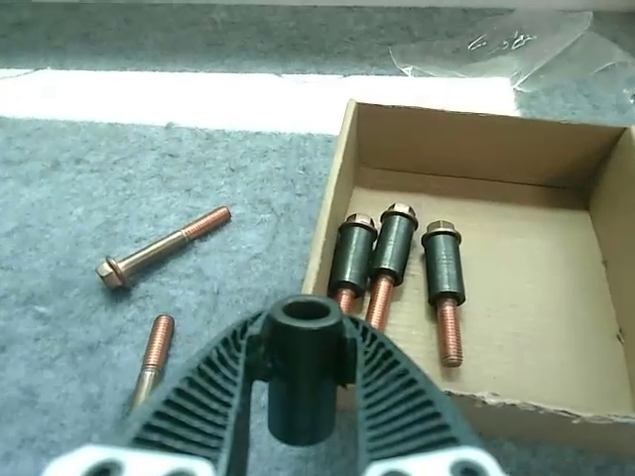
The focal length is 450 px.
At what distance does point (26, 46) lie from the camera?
0.380 meters

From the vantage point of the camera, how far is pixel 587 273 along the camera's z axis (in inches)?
9.36

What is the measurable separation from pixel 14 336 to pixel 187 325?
8.4 cm

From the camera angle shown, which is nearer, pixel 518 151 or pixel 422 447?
pixel 422 447

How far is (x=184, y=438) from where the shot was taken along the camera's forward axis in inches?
3.19

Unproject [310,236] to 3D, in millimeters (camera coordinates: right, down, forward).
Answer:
(-11, -1, 255)

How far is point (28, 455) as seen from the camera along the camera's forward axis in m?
0.186

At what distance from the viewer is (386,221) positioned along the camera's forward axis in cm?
23.9

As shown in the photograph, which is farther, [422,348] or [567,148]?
[567,148]

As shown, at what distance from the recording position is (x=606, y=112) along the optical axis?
319 millimetres

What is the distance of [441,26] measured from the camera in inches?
15.53

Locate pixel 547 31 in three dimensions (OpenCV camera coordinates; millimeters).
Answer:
(167, -159, 344)

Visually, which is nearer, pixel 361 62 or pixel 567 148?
pixel 567 148

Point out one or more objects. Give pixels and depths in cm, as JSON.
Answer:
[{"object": "held sleeve", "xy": [301, 382], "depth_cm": 11.8}, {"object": "cardboard box", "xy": [333, 199], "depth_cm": 20.8}]

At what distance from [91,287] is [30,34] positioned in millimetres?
293

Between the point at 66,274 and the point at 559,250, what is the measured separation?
26.7 cm

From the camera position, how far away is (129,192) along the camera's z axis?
0.907 feet

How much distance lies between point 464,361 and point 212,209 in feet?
0.535
